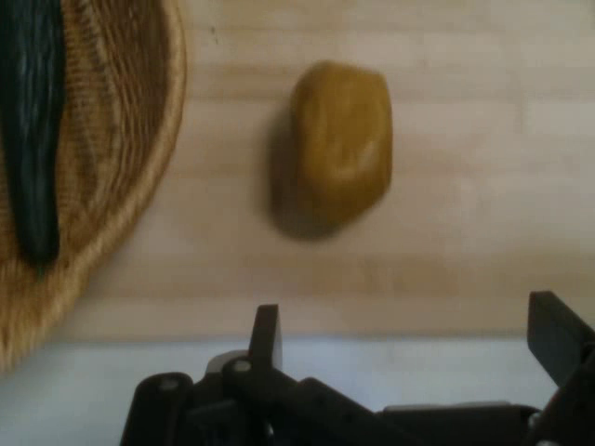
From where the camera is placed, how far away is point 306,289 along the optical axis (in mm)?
319

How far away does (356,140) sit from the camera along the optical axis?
0.291 m

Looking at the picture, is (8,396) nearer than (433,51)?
Yes

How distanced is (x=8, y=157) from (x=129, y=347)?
11.6cm

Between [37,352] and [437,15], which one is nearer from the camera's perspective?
[37,352]

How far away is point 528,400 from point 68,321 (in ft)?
0.838

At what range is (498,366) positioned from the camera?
12.44 inches

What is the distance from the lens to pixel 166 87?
269 millimetres

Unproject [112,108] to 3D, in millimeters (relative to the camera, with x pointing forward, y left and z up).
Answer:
(329, 108, 66)

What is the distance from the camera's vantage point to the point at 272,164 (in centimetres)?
33.7

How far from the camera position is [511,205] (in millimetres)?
341

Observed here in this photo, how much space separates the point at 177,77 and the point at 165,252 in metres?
0.102

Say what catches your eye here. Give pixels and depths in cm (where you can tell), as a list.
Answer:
- basket [122, 195]
- potato [339, 143]: 29.1 cm

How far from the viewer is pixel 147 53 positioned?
12.22 inches

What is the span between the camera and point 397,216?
1.096 feet

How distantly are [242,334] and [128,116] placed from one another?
140mm

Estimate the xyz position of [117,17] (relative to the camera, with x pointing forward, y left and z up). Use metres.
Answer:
(0.332, 0.106, 0.120)
